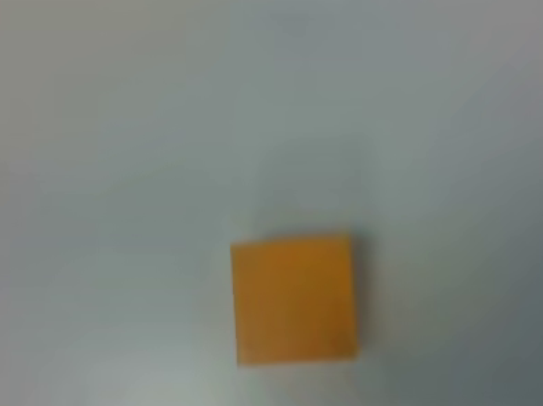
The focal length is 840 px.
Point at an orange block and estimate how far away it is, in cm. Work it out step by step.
Position in the image: (294, 282)
Opposite edges: (290, 238), (298, 360)
Size in the image = √((298 - 290)² + (360 - 238)²) = 122 px
Physical size ≈ 4.1 cm
Distance = focal length · physical size / size in the image = 840 · 4.1 / 122 = 28.2 cm
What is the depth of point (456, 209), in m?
0.309
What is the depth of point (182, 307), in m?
0.310
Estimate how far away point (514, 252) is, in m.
0.306
